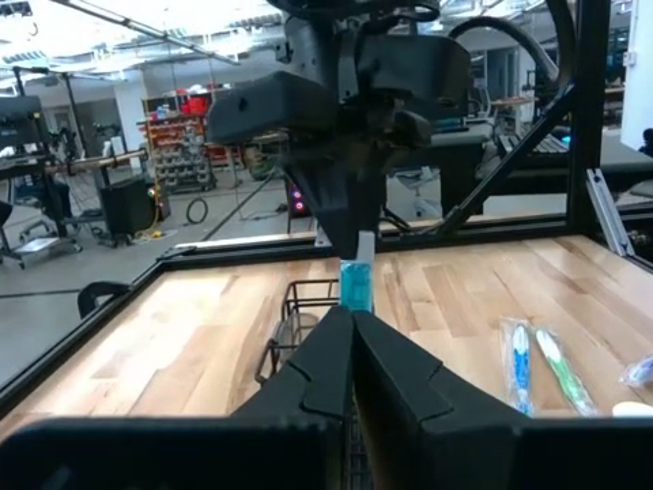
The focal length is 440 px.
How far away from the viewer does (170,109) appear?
14.189 ft

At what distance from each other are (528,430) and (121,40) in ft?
16.396

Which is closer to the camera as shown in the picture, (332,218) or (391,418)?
(391,418)

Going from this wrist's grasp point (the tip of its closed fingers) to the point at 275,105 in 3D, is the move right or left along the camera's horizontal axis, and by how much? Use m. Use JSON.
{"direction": "left", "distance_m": 0.032}

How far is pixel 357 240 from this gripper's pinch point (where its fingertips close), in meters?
0.186

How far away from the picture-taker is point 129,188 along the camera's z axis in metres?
3.614

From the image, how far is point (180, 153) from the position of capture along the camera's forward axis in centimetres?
435.0

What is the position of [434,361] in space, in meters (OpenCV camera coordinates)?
(0.019, 0.020, 0.077)

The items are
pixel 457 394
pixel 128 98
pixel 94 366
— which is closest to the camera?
pixel 457 394

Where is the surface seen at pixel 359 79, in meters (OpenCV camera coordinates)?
(0.020, -0.103, 0.276)

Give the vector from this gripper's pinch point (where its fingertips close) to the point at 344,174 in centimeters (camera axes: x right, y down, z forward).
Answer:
(0.5, -6.2, 15.9)

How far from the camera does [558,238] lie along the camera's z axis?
776mm

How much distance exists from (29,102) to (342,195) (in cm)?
386.7

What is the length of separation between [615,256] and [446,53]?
0.564 metres

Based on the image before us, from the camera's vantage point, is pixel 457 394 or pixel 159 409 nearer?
pixel 457 394

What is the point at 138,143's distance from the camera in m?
4.456

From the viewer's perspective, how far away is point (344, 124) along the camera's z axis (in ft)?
0.860

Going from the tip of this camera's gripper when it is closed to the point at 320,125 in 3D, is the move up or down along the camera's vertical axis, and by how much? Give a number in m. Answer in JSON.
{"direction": "up", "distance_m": 0.084}

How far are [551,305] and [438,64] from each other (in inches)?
15.67

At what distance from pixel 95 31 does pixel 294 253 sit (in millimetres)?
4415

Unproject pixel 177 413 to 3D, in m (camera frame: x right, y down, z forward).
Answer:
(-0.146, 0.164, 0.421)

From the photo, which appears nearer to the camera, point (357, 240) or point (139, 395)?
point (357, 240)

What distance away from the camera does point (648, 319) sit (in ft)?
1.605

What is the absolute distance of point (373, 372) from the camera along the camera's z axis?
8.1 centimetres

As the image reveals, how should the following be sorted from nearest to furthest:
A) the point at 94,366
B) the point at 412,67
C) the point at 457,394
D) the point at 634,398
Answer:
the point at 457,394, the point at 412,67, the point at 634,398, the point at 94,366

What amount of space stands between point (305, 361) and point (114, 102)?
4.966 meters

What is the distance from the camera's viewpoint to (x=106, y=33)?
13.518ft
